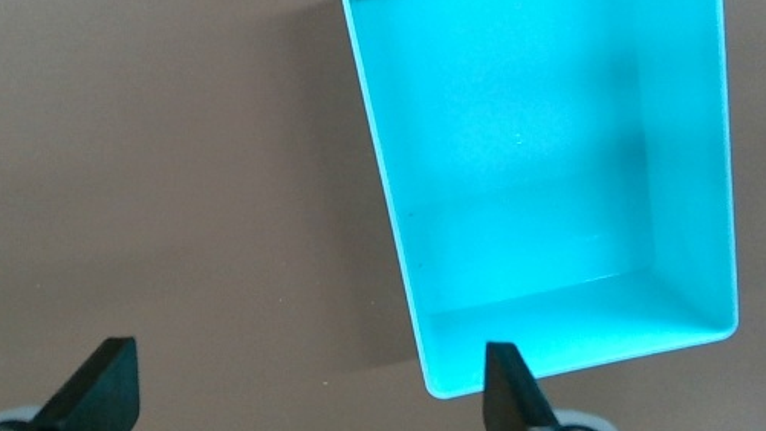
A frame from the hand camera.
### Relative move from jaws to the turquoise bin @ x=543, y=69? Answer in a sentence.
The end effector reaches the turquoise bin @ x=543, y=69 with its fingertips after moving 16.9 centimeters right, 8.0 centimeters up and 33.3 centimeters forward.

